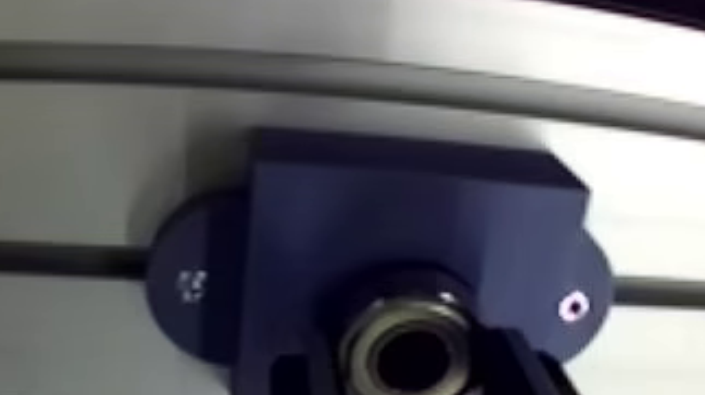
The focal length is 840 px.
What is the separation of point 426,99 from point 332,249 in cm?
4.6

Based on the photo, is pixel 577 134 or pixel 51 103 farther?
pixel 577 134

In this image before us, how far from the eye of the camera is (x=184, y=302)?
0.195 meters

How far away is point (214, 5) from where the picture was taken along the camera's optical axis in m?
0.180

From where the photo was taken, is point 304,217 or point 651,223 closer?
point 304,217

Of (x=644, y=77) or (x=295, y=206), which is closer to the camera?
(x=295, y=206)

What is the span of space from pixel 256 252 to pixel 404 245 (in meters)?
0.032

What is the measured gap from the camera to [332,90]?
19.6cm

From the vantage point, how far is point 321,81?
19.5 centimetres

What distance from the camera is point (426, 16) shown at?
0.188 m

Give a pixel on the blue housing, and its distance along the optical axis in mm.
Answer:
(417, 223), 180 mm

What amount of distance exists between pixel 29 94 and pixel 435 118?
0.310 feet

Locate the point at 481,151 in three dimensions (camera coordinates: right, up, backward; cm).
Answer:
(3.0, 1.1, -19.6)

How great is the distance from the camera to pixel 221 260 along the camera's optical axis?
0.631 feet

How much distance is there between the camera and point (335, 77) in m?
0.195

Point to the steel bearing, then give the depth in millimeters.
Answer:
[409, 352], 181 millimeters

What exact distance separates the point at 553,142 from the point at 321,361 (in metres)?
0.085

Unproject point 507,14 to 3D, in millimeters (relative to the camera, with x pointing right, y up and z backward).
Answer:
(36, 43, -190)

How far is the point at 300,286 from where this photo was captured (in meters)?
0.181
